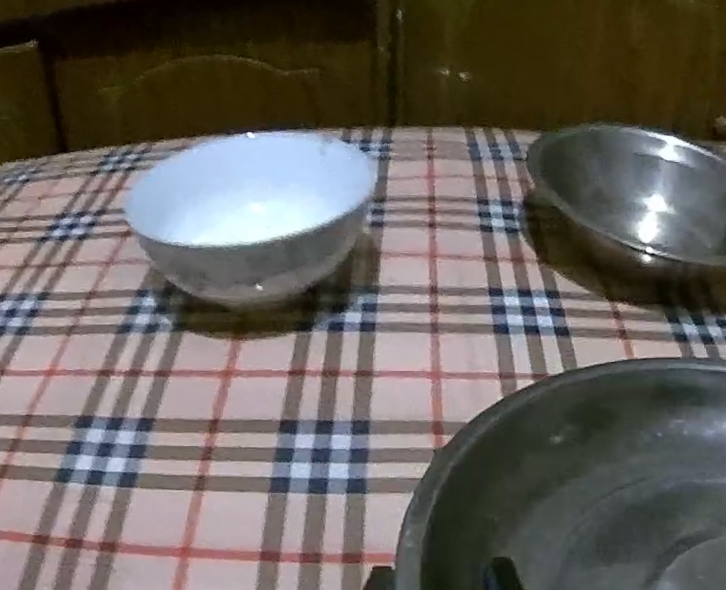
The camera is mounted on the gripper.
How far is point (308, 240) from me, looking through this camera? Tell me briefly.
The photo places point (308, 240) at a depth of 0.311m.
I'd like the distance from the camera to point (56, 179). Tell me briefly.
From the viewpoint of this photo, point (56, 179) is 0.533m away.
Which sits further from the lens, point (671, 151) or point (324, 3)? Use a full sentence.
As for point (324, 3) and point (671, 151), the farther away is point (324, 3).
